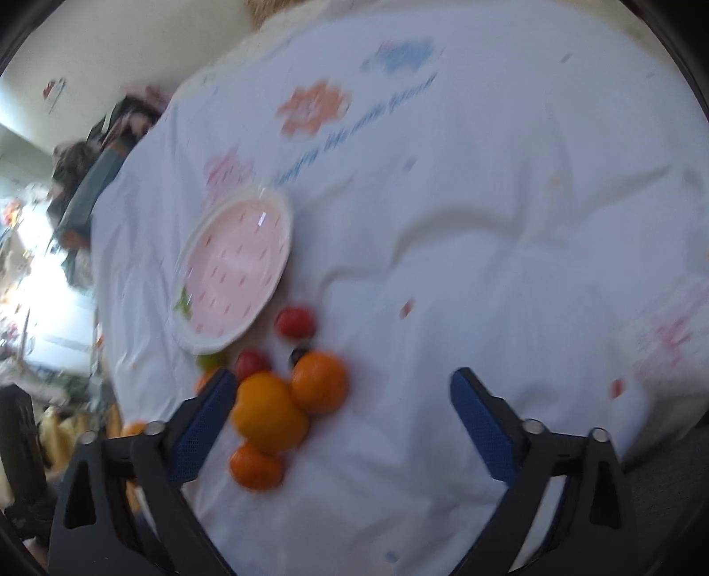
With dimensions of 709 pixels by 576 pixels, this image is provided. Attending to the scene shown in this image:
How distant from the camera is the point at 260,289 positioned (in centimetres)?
26.8

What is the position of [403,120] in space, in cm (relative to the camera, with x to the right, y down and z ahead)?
(6.3, -18.5, 24.3)

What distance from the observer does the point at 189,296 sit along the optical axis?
309 millimetres

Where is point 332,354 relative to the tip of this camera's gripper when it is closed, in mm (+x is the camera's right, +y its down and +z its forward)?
(-9, 5, 58)

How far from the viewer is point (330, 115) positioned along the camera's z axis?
0.980 feet

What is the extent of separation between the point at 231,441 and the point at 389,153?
0.318 meters

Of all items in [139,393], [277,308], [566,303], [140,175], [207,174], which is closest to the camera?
[566,303]

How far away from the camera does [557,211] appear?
15.1 centimetres

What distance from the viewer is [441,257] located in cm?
19.2

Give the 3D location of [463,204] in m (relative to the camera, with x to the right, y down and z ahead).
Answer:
(0.093, -0.070, 0.190)

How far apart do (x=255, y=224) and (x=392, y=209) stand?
0.168m

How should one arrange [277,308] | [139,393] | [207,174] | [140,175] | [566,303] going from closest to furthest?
[566,303] → [277,308] → [139,393] → [207,174] → [140,175]

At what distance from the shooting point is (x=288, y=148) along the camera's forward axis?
0.315 metres

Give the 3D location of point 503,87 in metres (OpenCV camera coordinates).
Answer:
(0.172, -0.224, 0.191)

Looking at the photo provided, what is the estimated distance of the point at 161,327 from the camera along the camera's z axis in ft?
1.028

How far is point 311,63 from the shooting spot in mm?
376

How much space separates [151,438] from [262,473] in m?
0.142

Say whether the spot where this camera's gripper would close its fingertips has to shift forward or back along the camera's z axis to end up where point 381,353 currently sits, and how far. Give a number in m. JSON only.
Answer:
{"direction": "forward", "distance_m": 0.058}

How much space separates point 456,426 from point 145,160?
848mm

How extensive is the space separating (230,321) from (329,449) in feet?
0.553

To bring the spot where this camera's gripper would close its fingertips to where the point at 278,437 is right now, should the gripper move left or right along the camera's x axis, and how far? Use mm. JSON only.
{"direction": "left", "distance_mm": 47}

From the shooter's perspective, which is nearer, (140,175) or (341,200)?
(341,200)

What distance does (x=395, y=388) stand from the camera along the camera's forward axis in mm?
170

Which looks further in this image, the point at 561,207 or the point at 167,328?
the point at 167,328

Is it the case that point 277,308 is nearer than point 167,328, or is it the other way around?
point 277,308

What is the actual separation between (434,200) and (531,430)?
184 mm

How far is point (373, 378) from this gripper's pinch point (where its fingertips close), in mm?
61
